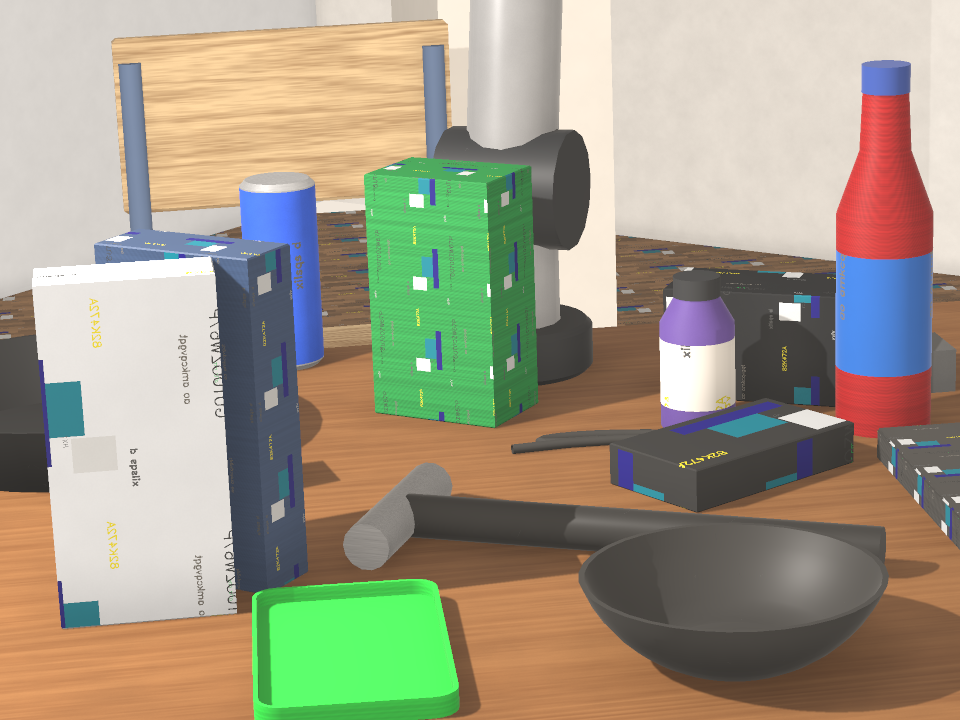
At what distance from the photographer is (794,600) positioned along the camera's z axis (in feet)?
4.170

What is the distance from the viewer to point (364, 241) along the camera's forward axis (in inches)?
227.43

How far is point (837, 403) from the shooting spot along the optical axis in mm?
1586

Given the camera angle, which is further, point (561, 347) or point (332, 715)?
point (561, 347)

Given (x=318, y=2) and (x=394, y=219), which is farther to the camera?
(x=318, y=2)

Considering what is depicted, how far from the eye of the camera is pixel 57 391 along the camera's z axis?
4.158 feet

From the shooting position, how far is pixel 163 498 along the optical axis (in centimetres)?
129.1

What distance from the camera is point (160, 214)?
5747mm

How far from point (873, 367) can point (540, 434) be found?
21.5 cm

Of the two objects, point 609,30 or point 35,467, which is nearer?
point 35,467

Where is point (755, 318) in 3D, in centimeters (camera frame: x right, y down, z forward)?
(18.0, -2.7, 163.5)

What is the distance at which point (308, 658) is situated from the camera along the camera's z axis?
1.244 metres

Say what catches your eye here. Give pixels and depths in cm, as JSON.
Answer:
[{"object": "bowl", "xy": [733, 596], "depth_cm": 128.3}, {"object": "box", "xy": [731, 454], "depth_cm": 146.1}]

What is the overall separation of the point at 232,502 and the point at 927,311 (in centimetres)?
47.8

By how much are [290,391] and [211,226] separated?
460.4cm

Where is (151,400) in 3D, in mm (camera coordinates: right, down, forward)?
(-168, 21, 1276)

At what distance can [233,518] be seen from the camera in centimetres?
133.6

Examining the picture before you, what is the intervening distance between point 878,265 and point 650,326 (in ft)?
1.092
